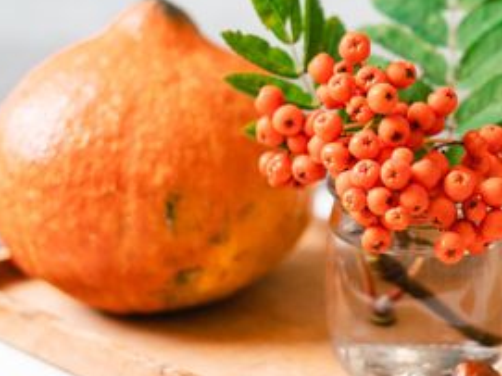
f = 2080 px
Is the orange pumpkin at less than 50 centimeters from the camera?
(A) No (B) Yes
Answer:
A
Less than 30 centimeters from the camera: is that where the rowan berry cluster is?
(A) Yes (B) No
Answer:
B
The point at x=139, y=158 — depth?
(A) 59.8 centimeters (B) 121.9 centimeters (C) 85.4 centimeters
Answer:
C
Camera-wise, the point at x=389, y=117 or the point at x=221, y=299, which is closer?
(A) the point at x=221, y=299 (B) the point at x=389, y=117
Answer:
B
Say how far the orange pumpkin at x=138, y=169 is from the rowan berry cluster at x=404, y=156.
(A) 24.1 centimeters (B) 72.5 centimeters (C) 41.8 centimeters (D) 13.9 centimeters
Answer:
D
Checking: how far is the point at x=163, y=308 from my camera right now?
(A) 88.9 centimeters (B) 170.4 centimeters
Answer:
A
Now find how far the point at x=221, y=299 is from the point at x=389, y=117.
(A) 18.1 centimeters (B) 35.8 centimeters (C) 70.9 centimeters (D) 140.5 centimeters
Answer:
A
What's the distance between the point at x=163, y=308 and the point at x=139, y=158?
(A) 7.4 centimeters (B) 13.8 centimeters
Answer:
A
